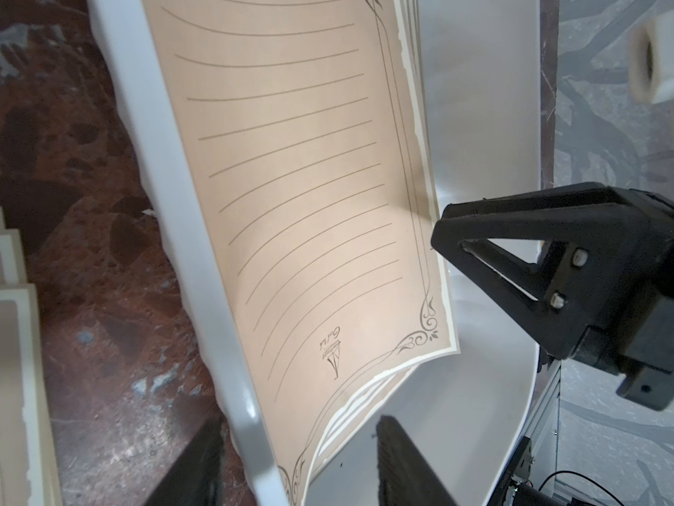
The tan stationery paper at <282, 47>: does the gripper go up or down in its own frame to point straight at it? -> Up.
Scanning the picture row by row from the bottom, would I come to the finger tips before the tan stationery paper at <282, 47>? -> Yes.
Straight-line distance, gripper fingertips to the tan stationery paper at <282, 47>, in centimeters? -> Around 15.3 centimeters.
